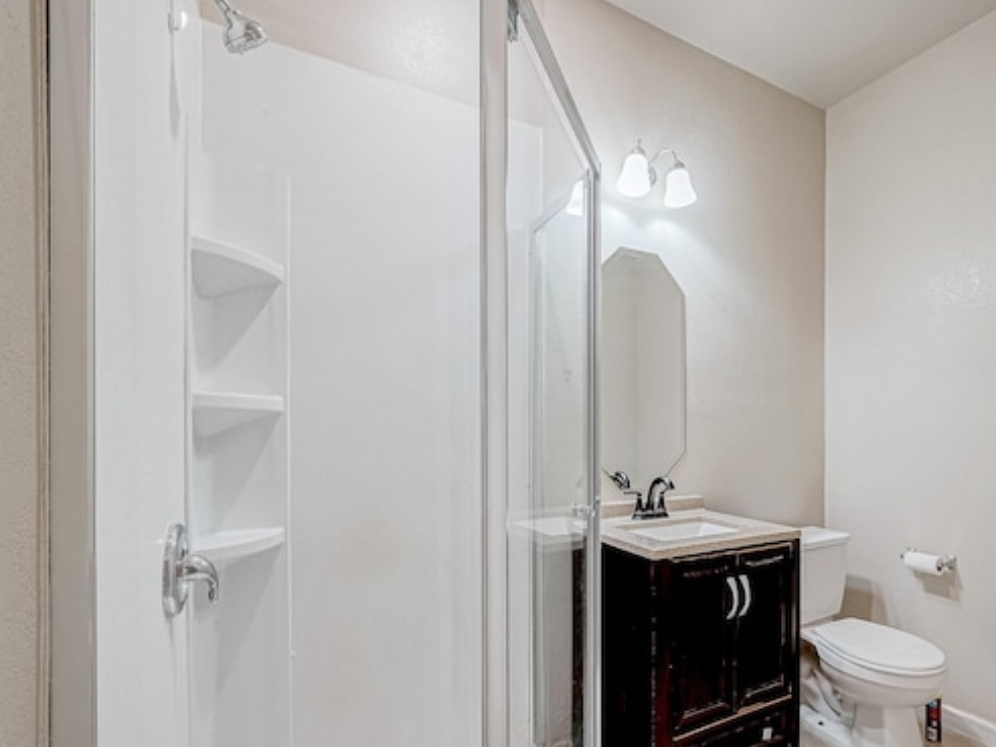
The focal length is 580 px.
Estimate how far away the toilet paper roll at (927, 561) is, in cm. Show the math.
Edges: (900, 558), (954, 568)
Physical size ≈ 20.9 cm
Size in the image = √((954 - 900)² + (568 - 558)²) = 55 px
Distance = focal length × physical size / size in the image = 580 × 20.9 / 55 = 220.4 cm
